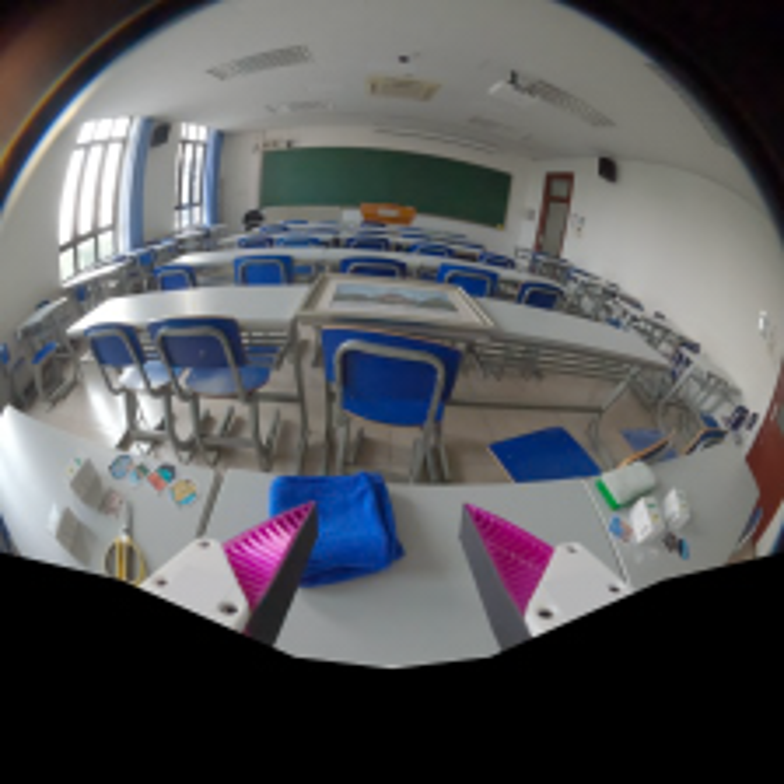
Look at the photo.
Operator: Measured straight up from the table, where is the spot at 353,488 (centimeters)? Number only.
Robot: 1.9
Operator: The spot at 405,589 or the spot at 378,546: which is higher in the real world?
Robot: spot at 378,546
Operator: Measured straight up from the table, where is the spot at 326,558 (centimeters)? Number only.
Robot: 3.6
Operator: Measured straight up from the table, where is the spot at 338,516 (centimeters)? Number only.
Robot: 1.8
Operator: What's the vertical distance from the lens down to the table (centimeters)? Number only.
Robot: 35.7
